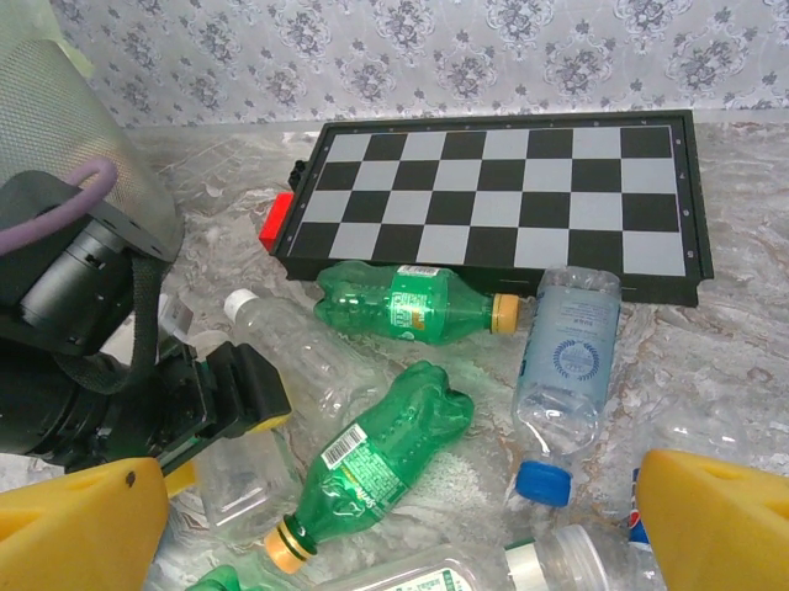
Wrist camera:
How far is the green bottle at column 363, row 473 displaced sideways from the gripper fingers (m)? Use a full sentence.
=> Measured left/right from the fingertips, the green bottle at column 363, row 473 sits 0.021 metres to the left.
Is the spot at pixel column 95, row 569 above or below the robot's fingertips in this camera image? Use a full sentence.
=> The spot at pixel column 95, row 569 appears below the robot's fingertips in the camera image.
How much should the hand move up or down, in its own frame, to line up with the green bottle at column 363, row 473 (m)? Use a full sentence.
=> The TCP, moving up or down in the gripper frame to center on the green bottle at column 363, row 473, needs to go 0.155 metres down.
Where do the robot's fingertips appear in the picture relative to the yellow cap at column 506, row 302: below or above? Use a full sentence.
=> The robot's fingertips appear below the yellow cap at column 506, row 302 in the picture.
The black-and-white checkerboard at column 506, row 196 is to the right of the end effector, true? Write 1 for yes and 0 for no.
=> 1
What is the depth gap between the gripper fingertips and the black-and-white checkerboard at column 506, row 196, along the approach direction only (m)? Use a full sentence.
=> The forward offset of the black-and-white checkerboard at column 506, row 196 from the gripper's fingertips along the gripper's axis is 0.343 metres.
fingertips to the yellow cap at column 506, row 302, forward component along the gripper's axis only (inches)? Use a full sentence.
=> The remaining forward travel before the fingers are even with the yellow cap at column 506, row 302 is 9.8 inches.
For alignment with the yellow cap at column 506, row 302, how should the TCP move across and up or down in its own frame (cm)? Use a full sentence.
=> Aligning the claw with the yellow cap at column 506, row 302 in the tool frame takes 8.1 centimetres to the right and 8.4 centimetres down.
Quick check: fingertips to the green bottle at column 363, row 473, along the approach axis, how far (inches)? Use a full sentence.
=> The gripper's remaining advance to be level with the green bottle at column 363, row 473 is 6.1 inches.
